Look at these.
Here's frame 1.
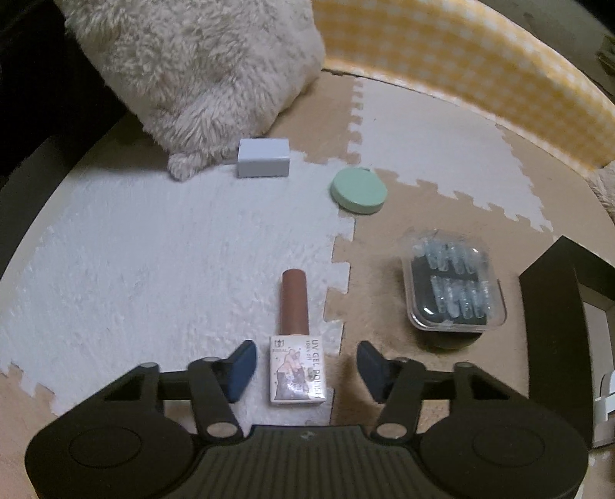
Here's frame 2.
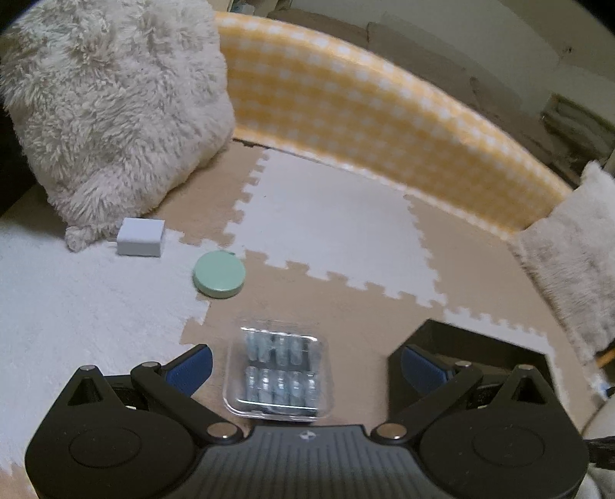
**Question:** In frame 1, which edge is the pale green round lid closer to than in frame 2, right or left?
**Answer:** right

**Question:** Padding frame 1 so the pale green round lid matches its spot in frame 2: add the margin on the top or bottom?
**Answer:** top

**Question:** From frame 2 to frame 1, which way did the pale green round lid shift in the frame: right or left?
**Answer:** right

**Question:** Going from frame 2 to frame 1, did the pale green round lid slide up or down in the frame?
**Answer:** up

